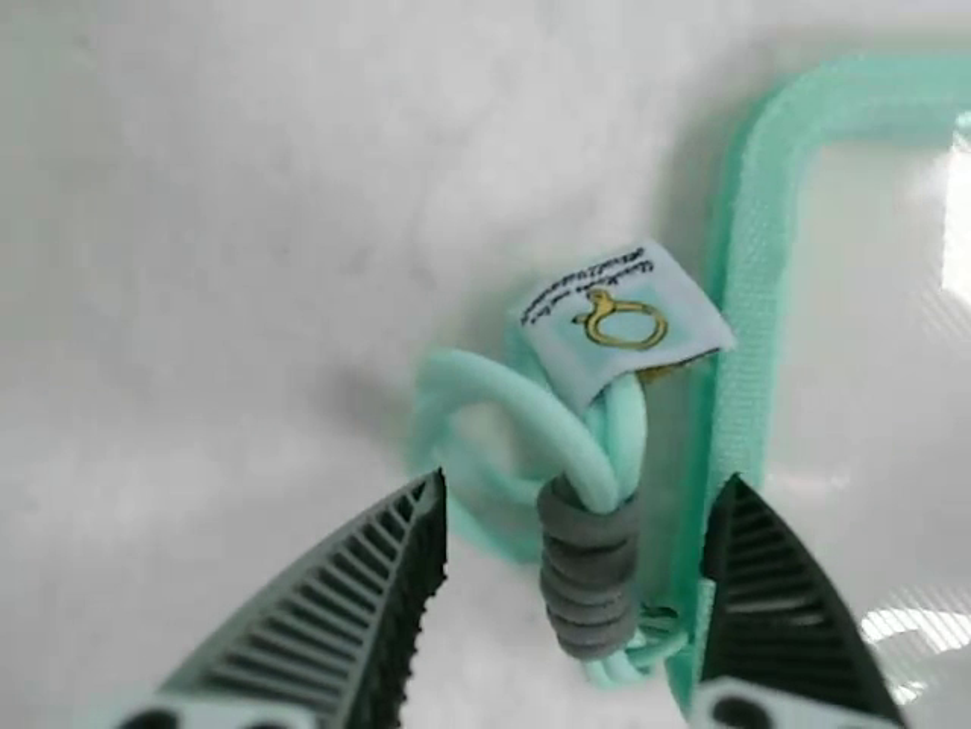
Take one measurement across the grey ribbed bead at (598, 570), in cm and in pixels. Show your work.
Real size ≈ 1.4 cm
Edges: (540, 570), (636, 570)
Size in the image = 636 − 540 = 96 px
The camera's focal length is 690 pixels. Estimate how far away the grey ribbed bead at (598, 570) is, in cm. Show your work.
Distance = focal length × real size / size in the image = 690 × 1.4 / 96 = 10.1 cm
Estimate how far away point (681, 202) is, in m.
0.118
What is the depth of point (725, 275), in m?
0.114
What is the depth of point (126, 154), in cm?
11.1
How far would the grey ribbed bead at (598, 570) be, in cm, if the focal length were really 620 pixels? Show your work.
Distance = focal length × real size / size in the image = 620 × 1.4 / 96 = 9.0 cm
